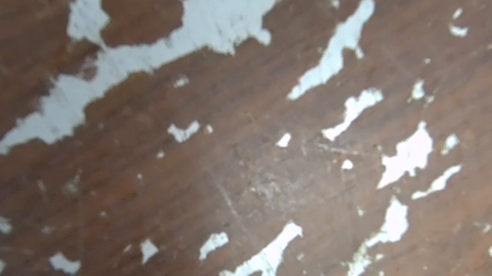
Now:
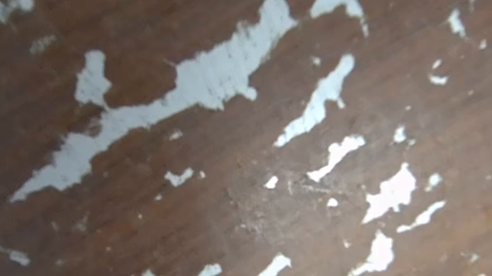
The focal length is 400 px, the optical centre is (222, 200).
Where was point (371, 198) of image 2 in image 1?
[387, 160]
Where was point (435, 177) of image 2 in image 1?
[452, 139]
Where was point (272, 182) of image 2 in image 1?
[284, 140]
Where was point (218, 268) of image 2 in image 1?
[225, 237]
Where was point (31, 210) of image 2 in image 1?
[14, 167]
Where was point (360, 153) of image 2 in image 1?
[377, 110]
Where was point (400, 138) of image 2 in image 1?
[418, 94]
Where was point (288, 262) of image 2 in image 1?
[299, 231]
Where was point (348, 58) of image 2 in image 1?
[368, 1]
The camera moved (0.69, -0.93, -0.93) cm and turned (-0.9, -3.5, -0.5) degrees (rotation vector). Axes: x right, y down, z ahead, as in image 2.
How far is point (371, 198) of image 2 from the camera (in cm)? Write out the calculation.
Same point in image 1: (387, 160)
Lens distortion: small
With the camera's turn undone = (387, 160) rotated by (0.9, 3.5, 0.5) degrees = (417, 154)
Disparity in x = 417 - 371 = 46 px
Pixels from centre = 417 - 222 = 195 px
Depth = (focal length · move right - pixels from centre · move ahead) / disparity = (400 · 0.69 - 195 · (-0.93)) / 46 = (276 - (-181.35)) / 46 = 457.35 / 46 = 9.9 cm
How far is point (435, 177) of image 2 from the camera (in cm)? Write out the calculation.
Same point in image 1: (452, 139)
Lens distortion: small
With the camera's turn undone = (452, 139) rotated by (0.9, 3.5, 0.5) degrees = (487, 132)
Disparity in x = 487 - 435 = 52 px
Pixels from centre = 487 - 222 = 265 px
Depth = (focal length · move right - pixels from centre · move ahead) / disparity = (400 · 0.69 - 265 · (-0.93)) / 52 = (276 - (-246.45)) / 52 = 522.45 / 52 = 10.0 cm
